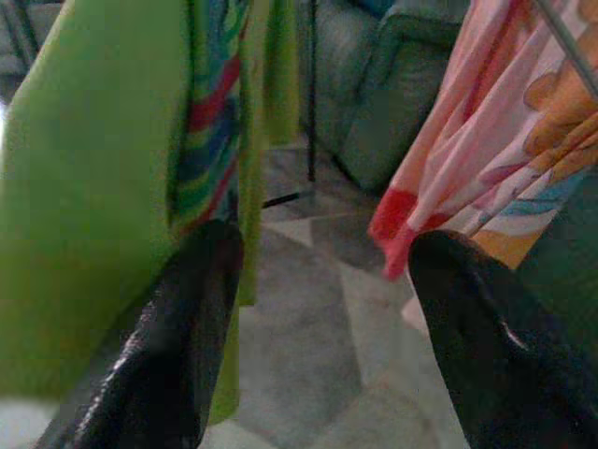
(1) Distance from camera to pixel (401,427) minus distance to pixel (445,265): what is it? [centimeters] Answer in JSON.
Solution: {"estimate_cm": 65.8}
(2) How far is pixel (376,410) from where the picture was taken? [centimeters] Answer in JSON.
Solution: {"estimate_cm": 75.3}
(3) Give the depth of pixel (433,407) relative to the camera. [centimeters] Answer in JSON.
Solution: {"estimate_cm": 78.3}
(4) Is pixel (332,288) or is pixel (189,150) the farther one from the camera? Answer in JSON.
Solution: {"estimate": "pixel (332,288)"}
